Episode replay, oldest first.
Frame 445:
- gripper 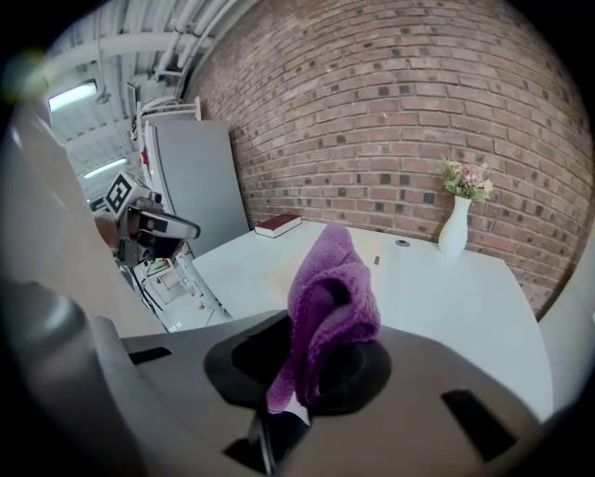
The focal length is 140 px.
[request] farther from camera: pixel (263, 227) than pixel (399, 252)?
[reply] Yes
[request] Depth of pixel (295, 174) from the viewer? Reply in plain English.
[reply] About 77.2cm.
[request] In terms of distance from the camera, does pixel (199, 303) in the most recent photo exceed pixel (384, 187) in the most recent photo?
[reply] Yes
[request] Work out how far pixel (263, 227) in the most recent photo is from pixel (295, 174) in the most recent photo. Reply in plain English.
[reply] Around 35.8cm.
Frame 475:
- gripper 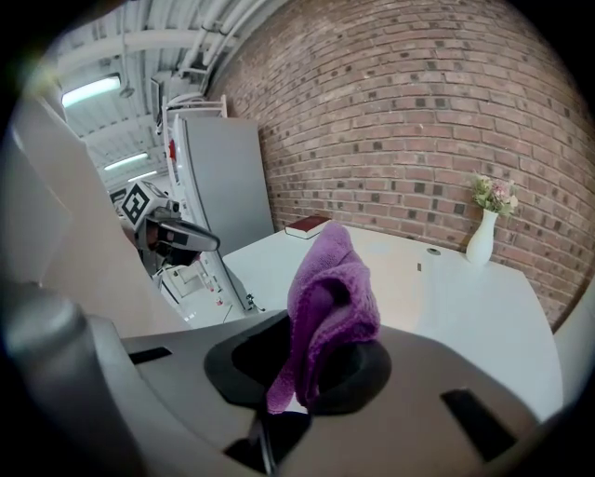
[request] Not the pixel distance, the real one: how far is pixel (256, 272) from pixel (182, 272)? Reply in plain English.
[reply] I get 193.8cm.
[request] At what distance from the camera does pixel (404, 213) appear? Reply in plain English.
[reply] 55.3cm from the camera.
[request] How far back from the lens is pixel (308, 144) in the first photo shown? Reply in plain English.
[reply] About 63.6cm.
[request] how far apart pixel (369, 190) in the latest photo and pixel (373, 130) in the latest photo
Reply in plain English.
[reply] About 28.9cm.
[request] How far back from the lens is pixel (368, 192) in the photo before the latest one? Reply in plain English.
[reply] That's 57.2cm.
